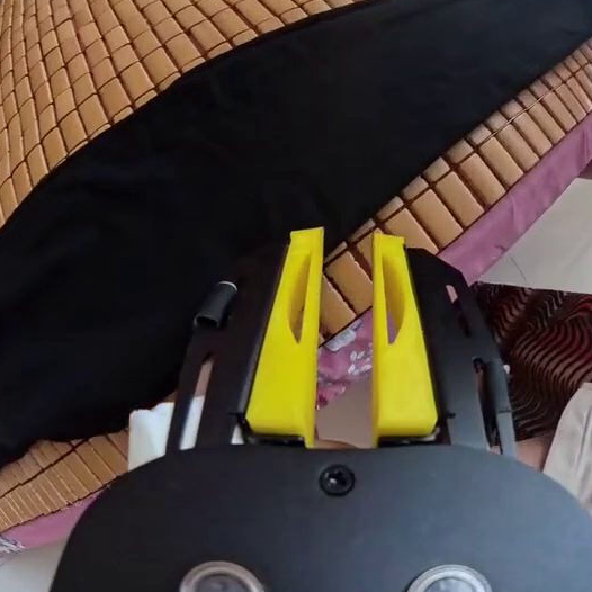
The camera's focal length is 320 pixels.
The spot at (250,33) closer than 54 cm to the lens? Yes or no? Yes
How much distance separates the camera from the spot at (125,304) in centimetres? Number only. 26
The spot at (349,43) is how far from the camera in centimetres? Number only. 24
